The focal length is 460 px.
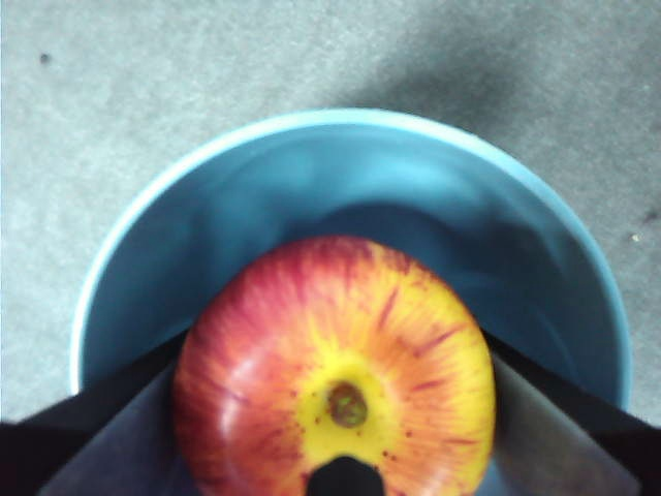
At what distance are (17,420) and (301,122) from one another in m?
0.159

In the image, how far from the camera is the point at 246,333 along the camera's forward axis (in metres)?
0.089

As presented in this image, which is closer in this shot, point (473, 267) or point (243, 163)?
point (243, 163)

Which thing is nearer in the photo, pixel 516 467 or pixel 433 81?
pixel 516 467

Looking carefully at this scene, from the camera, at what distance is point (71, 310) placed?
15.8 cm

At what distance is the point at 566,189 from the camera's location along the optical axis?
0.145 meters

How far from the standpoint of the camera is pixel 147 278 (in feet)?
0.373

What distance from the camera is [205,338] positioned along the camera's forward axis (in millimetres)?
94

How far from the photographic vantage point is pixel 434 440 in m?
0.088

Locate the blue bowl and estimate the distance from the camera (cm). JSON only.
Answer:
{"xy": [341, 176], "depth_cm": 13.3}

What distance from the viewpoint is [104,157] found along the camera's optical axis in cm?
14.7

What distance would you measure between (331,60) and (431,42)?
0.030 metres

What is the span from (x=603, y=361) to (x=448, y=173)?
0.181 feet

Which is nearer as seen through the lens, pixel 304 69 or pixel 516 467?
pixel 516 467

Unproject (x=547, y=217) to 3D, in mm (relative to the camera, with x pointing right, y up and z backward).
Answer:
(43, 6, -97)

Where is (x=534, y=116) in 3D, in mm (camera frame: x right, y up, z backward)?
(59, 39, -141)

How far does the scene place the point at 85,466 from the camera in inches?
2.95

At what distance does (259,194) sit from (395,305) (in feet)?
0.191
